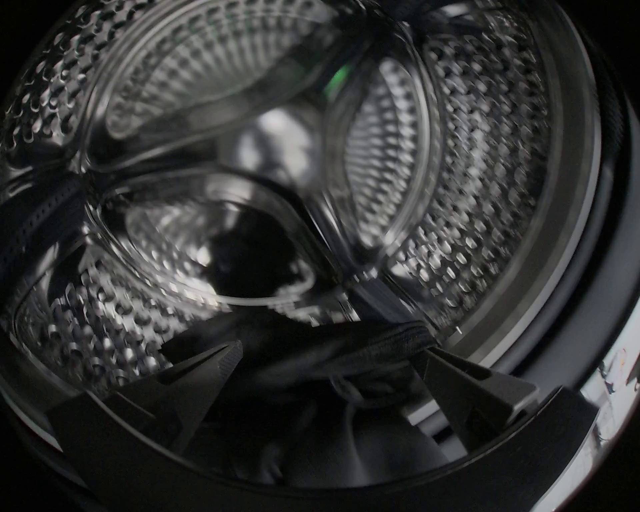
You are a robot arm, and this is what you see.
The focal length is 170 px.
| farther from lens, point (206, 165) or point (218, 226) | Point (218, 226). |
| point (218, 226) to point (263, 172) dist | 8 centimetres. |
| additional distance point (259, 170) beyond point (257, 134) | 2 centimetres. |
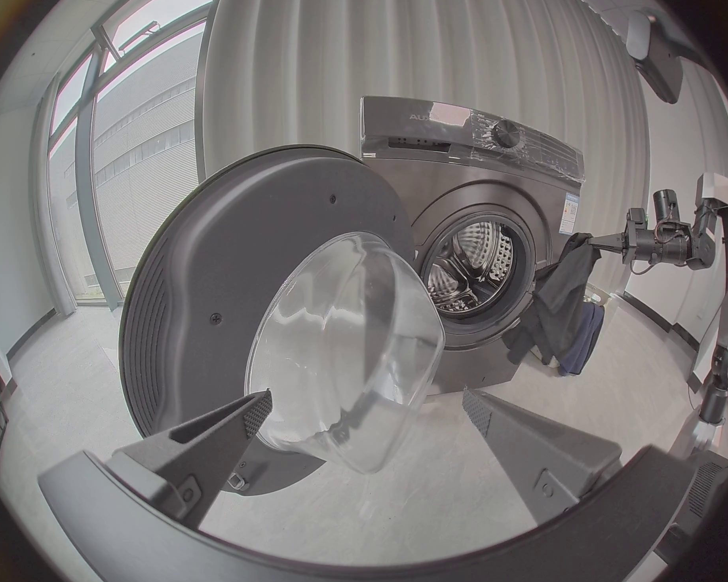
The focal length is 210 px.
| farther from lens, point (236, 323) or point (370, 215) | Point (370, 215). |
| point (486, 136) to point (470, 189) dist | 11 centimetres. |
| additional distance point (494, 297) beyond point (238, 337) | 44 centimetres. |
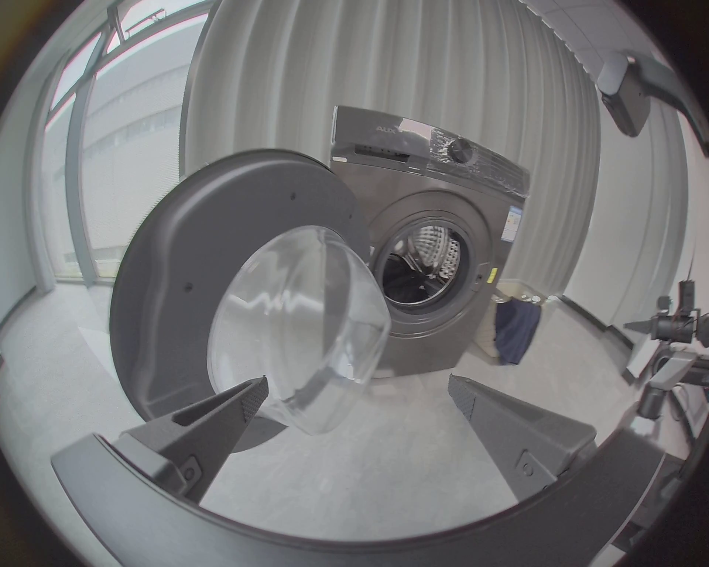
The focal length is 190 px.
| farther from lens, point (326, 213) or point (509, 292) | Point (509, 292). |
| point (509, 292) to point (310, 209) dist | 127 centimetres. |
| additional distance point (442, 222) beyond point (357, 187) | 6 centimetres. |
